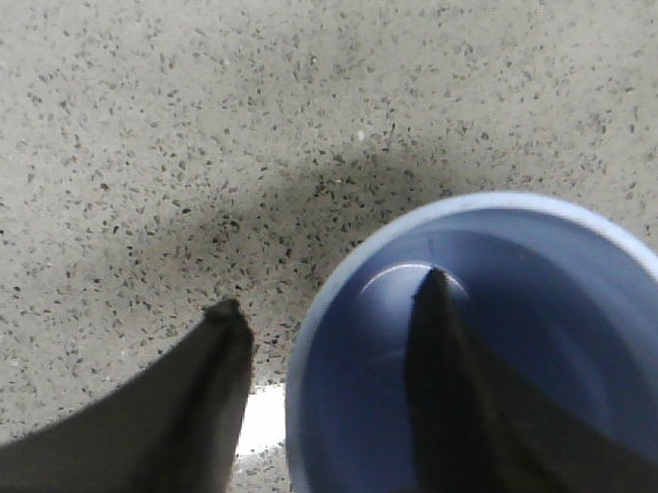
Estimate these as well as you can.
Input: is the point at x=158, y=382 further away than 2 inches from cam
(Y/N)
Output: Y
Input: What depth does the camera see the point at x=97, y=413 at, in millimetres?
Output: 79
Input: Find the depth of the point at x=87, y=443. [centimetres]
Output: 7.2
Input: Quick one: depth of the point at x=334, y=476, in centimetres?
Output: 12.2
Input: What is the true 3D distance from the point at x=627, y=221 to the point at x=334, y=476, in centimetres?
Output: 14.8
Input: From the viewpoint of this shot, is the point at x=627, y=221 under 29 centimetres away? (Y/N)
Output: Y
